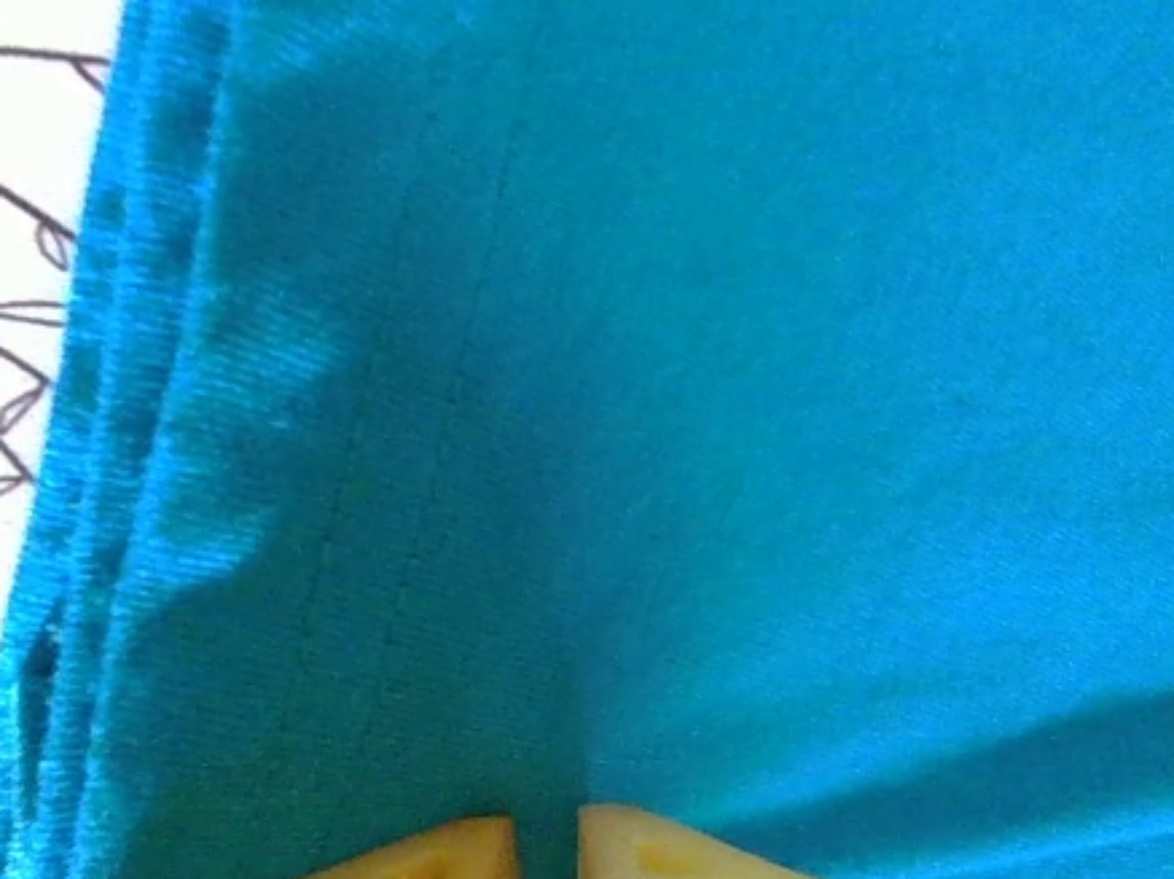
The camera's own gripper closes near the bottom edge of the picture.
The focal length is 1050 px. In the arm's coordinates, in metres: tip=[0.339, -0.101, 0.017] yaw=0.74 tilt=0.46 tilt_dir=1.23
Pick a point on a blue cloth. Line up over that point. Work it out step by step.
Blue cloth: pixel (718, 337)
Where the gripper would land: (542, 863)
Gap right in the picture ≈ 0.014 m
Gap up in the picture ≈ 0.047 m
Picture right, in the arm's axes = (cos(yaw), sin(yaw)) = (cos(0.74), sin(0.74)) = (0.738, 0.674)
Picture up, in the arm's axes = (-sin(yaw), cos(yaw)) = (-0.674, 0.738)
Move = gap right × picture right + gap up × picture up = 0.014 × (0.738, 0.674) + 0.047 × (-0.674, 0.738) = (-0.021, 0.044) m
Target = tip + move = (0.339, -0.101) + (-0.021, 0.044) = (0.318, -0.057) m
Length of the move = √((-0.021)² + 0.044²) = 0.049 m
Lined up before the move (within 0.02 m)? 0.049 ≥ 0.02, so no
